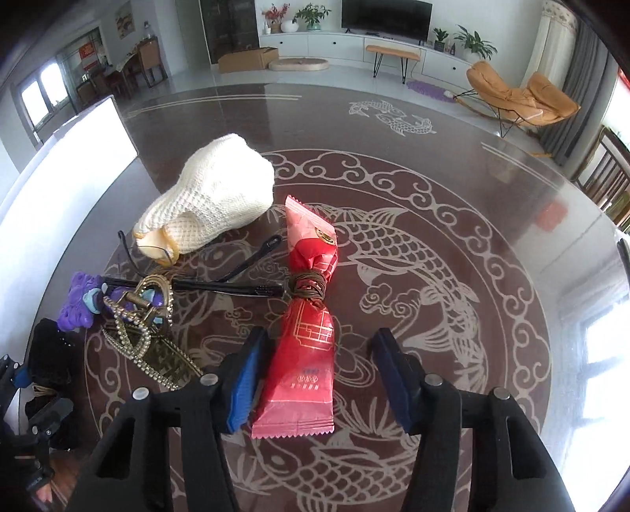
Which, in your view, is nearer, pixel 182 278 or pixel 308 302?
pixel 308 302

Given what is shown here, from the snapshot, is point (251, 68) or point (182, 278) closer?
point (182, 278)

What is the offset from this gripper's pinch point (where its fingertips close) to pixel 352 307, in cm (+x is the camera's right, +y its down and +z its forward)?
(1.8, -1.6, 0.6)

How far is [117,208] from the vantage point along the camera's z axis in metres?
0.182

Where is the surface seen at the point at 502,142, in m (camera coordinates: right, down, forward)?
(0.274, -0.191, 0.246)

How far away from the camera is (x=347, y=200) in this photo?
174 mm

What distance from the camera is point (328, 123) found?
9.18 inches

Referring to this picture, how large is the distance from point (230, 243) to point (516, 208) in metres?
0.263

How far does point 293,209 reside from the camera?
0.127 meters

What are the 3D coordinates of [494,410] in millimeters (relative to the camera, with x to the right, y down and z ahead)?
(56, 45, 52)

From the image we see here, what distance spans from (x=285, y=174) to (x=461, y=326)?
173mm

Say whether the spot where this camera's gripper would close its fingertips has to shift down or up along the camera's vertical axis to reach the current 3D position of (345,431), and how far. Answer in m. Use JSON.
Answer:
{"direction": "down", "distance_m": 0.045}

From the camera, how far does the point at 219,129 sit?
23.8 cm

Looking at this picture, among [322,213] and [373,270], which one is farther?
[322,213]

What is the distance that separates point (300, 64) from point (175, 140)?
2285 millimetres

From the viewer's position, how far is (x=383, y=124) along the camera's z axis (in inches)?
9.28

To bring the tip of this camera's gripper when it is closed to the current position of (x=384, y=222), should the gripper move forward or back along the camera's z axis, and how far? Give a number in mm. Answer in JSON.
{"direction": "forward", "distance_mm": 34}

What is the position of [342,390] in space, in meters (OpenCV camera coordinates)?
(0.012, 0.061, 0.113)

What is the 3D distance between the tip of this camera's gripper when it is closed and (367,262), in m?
0.054

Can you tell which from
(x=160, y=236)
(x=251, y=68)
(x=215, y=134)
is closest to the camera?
(x=160, y=236)

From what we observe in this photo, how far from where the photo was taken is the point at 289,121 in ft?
0.781

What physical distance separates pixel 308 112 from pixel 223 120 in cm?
11.1

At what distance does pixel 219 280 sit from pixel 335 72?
240.1cm

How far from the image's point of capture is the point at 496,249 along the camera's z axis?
0.154m

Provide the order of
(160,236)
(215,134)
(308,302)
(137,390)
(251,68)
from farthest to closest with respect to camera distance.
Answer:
(251,68) > (215,134) > (160,236) > (308,302) > (137,390)

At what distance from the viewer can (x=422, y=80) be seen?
1654mm

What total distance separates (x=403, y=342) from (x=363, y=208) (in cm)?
9.8
